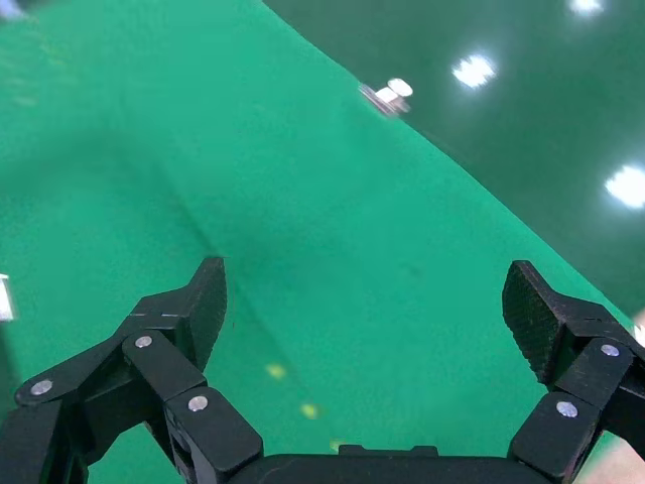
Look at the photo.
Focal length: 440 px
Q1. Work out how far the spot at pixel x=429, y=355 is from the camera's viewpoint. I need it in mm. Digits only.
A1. 461

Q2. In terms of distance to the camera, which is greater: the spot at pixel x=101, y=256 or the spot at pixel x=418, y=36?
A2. spot at pixel x=418, y=36

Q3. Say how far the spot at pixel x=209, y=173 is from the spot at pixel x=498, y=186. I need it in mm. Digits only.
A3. 394

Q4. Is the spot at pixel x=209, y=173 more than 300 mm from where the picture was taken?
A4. yes

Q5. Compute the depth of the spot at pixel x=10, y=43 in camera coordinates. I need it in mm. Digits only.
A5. 864

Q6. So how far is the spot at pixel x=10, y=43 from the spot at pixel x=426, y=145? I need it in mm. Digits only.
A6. 825

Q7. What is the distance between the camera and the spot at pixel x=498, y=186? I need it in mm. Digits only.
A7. 565

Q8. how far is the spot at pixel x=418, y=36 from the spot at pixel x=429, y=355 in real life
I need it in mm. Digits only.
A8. 531

